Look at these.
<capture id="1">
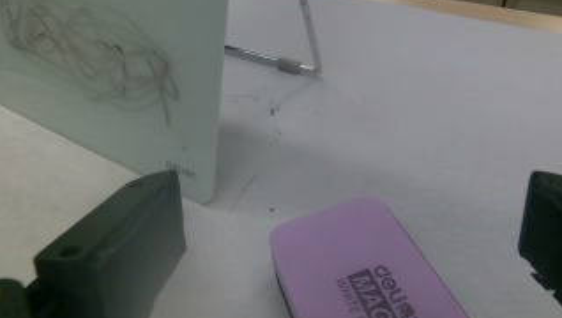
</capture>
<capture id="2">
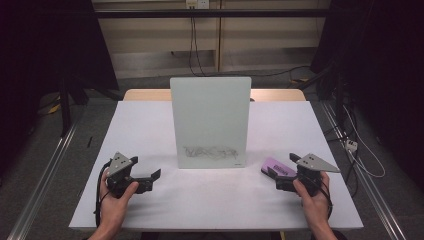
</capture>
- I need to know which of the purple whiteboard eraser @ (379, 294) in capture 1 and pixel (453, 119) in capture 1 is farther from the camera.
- pixel (453, 119) in capture 1
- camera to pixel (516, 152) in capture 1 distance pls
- 21.1 centimetres
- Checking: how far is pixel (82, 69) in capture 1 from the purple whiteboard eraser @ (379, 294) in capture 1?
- 20.2 centimetres
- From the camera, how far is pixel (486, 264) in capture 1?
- 16.1 centimetres
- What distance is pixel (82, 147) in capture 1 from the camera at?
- 24.9 centimetres
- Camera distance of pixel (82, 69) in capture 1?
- 22.8 centimetres
